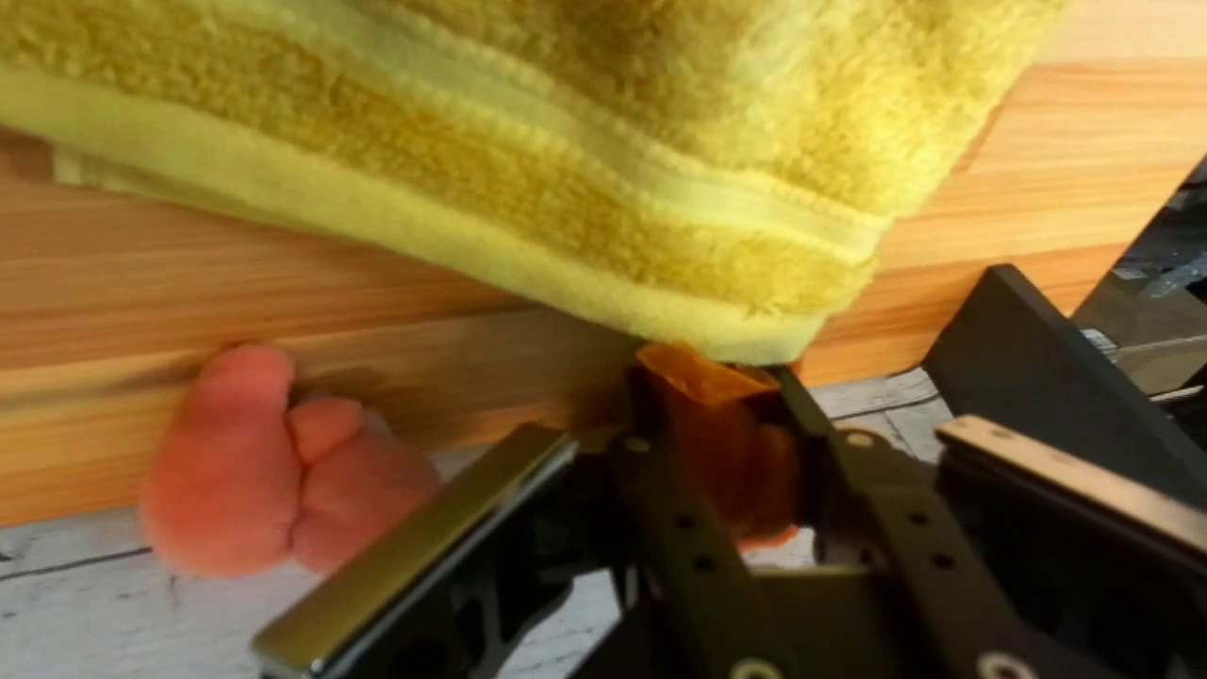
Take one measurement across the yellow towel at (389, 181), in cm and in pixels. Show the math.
Physical span ~ 14.8 cm
Endpoints: (61, 181), (941, 181)
Span in pixels = 941 - 61 = 880 px
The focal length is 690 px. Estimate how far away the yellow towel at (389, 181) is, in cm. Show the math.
Depth = focal length * physical span / span in pixels = 690 * 14.8 / 880 = 11.6 cm
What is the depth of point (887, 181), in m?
0.124
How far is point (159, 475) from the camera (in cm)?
13.4
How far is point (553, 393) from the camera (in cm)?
17.9
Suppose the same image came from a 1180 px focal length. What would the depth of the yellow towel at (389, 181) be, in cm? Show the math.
Depth = focal length * physical span / span in pixels = 1180 * 14.8 / 880 = 19.8 cm
